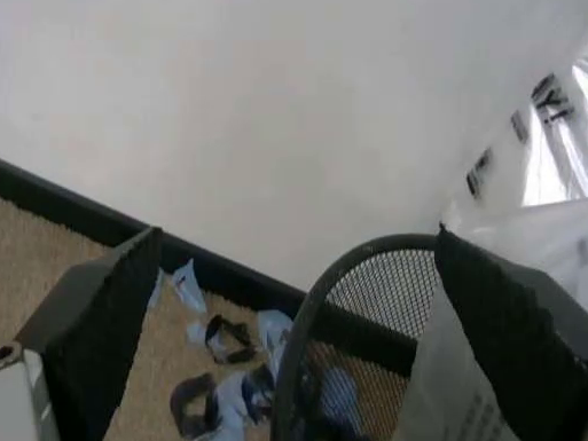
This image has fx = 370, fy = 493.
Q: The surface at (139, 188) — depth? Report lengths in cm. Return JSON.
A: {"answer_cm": 46.1}
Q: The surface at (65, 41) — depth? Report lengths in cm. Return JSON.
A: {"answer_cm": 39.3}
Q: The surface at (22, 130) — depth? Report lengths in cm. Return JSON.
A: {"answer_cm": 45.5}
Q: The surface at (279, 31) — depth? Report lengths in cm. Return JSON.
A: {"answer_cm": 35.3}
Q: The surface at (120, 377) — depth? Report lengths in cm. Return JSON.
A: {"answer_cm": 9.6}
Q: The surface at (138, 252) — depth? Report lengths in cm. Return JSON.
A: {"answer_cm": 11.0}
